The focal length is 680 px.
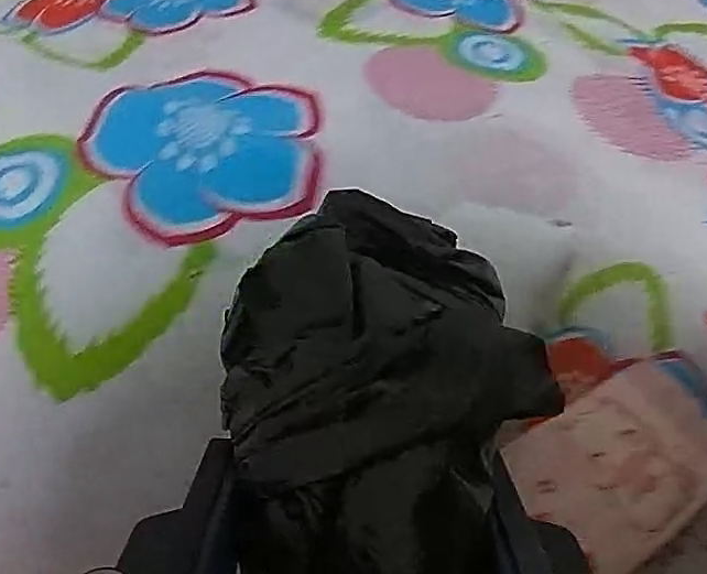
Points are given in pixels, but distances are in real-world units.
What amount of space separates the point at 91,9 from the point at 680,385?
281 mm

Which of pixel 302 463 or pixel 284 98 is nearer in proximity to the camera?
pixel 302 463

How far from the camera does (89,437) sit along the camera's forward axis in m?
0.143

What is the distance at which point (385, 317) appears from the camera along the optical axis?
0.342ft

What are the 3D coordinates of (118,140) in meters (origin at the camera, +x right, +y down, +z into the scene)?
(-0.078, -0.049, 0.213)

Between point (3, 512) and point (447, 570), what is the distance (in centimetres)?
9.8

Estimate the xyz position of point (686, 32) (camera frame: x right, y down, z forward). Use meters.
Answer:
(0.184, -0.140, 0.323)

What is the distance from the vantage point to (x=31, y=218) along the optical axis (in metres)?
0.186

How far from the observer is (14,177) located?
197 millimetres

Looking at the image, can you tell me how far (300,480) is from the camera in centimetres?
9.6

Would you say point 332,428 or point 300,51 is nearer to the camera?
point 332,428

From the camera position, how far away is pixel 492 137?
0.231 meters

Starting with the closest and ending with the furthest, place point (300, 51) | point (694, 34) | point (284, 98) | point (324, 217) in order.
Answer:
1. point (324, 217)
2. point (284, 98)
3. point (300, 51)
4. point (694, 34)

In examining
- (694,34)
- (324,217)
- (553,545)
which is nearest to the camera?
(553,545)

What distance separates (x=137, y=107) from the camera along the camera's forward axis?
0.739 feet

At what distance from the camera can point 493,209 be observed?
0.198m

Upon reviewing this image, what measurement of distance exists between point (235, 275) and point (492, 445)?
9.8 centimetres

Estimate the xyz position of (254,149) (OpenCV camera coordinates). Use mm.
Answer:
(-32, -44, 215)

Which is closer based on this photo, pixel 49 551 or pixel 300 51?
pixel 49 551

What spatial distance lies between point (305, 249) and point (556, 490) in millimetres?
74

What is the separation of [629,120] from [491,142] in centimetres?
6.8

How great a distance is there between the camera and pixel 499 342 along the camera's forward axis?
10.3cm

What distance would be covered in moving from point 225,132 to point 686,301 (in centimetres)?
15.6
